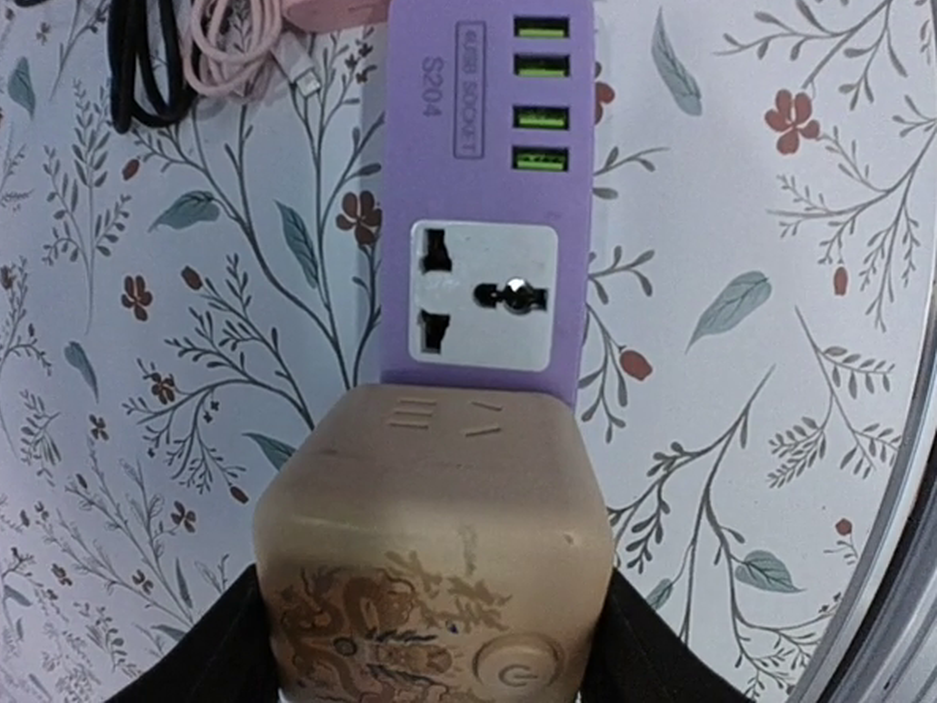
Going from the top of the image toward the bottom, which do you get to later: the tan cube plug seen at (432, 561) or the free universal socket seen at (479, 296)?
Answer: the tan cube plug
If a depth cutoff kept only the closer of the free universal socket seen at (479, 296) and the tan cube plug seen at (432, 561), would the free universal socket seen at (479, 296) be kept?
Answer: no
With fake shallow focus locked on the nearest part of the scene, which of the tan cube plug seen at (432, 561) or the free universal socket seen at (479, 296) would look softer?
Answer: the free universal socket
